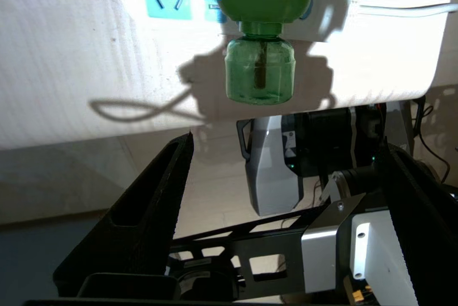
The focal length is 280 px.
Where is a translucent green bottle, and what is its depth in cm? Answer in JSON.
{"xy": [259, 60], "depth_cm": 16.5}
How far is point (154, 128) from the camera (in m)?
0.289
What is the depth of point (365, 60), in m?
0.263
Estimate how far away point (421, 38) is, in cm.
25.6
